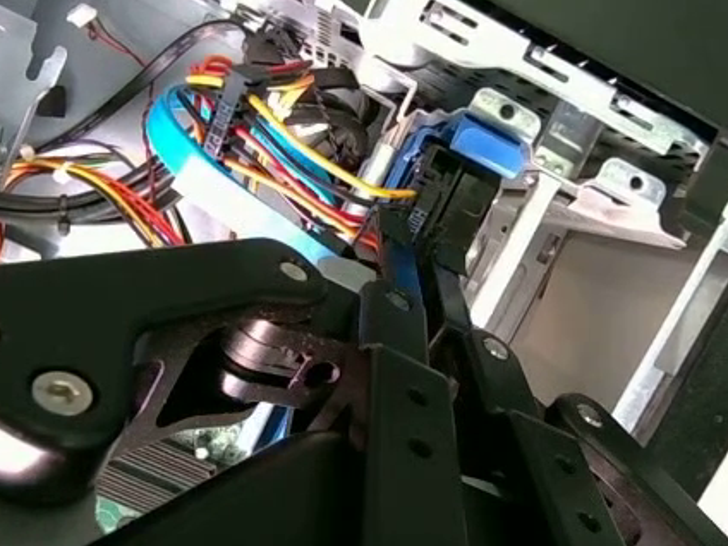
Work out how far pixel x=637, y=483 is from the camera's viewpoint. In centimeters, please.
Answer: It's 11 centimeters away.
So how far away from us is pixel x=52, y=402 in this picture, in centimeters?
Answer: About 7 centimeters.
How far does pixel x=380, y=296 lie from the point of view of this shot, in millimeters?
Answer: I'd estimate 122 millimeters.
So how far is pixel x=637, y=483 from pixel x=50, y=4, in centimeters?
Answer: ~31 centimeters
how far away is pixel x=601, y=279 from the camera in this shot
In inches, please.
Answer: 10 inches, roughly.
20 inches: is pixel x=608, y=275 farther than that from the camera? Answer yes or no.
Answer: no
